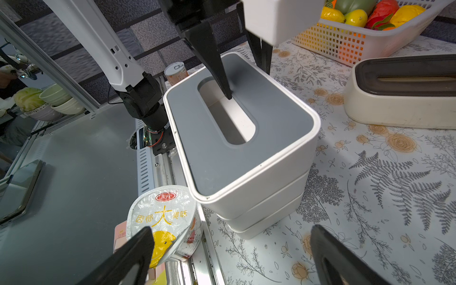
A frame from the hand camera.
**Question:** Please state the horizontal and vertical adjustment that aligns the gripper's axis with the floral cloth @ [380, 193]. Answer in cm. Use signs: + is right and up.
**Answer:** +23.6, -9.0

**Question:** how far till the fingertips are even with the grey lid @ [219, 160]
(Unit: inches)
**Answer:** 2.1

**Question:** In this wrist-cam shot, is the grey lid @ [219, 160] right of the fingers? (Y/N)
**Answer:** N.

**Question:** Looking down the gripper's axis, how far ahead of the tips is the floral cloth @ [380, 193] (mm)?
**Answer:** 132

